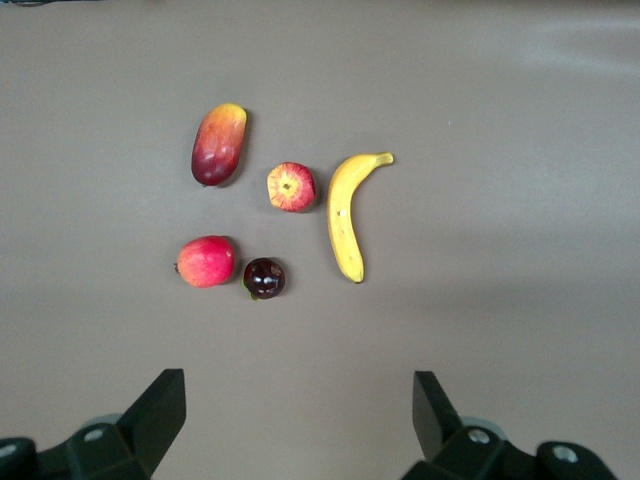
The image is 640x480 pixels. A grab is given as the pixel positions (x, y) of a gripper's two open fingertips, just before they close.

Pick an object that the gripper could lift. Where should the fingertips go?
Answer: [[322, 210], [358, 202]]

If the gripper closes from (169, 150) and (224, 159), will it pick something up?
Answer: No

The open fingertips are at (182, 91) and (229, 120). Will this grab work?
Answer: No

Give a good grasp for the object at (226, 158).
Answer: [[193, 140], [248, 152]]

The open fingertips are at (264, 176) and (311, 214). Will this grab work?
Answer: Yes

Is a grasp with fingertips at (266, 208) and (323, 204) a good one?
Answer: Yes

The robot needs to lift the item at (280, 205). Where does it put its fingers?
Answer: [[281, 216], [305, 158]]

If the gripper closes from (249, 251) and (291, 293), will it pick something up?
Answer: Yes

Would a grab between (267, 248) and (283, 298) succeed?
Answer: Yes

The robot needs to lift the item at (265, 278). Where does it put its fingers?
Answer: [[249, 255], [283, 297]]

